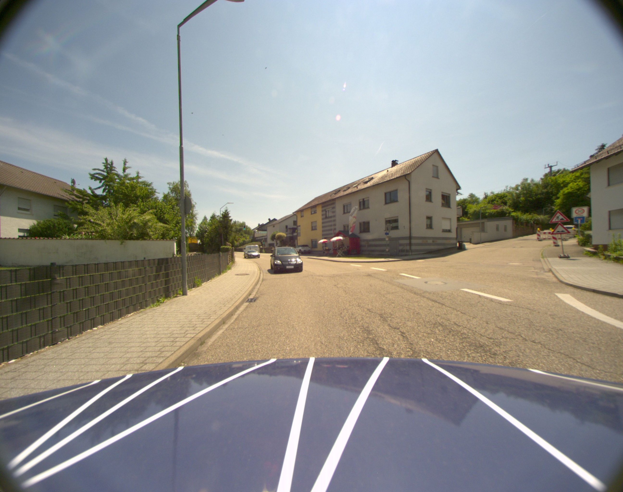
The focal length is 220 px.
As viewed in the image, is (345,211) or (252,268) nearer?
(252,268)

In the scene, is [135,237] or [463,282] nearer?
[463,282]

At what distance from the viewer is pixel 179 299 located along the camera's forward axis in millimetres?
6798

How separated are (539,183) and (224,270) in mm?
76396

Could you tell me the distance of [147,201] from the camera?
20.7 metres

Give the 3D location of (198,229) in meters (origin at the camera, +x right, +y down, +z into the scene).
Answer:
(-15.40, -2.61, 29.51)

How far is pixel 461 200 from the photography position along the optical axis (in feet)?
243

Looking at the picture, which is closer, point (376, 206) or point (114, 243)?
point (114, 243)

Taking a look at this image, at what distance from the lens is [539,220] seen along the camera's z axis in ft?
139

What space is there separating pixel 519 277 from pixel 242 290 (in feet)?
36.9

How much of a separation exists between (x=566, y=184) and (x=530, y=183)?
645 centimetres

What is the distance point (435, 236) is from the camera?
22.6 m

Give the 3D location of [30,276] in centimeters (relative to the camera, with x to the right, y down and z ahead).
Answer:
(-1329, 130, 1030)

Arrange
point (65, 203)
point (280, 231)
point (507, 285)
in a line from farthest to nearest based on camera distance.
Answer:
point (280, 231) → point (65, 203) → point (507, 285)

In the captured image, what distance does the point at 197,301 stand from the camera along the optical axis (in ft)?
21.7

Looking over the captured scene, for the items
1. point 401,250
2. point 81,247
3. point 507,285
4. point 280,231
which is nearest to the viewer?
point 507,285

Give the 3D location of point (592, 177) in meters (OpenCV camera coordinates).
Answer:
(19.01, -4.83, 14.88)

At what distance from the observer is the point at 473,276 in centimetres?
964

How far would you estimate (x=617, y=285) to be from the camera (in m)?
6.67

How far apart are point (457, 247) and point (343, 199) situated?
14470mm

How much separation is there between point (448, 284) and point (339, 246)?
18.6 metres

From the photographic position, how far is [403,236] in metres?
21.5

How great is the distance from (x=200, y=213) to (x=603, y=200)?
128ft
